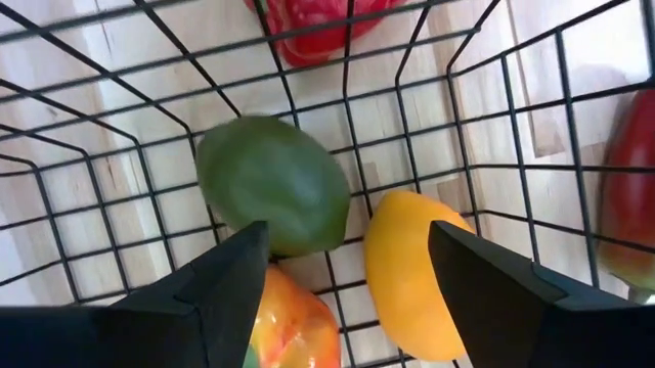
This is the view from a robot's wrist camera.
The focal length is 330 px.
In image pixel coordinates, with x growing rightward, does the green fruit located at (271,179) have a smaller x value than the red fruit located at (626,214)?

yes

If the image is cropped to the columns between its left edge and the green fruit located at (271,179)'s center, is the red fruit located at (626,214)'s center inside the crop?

no

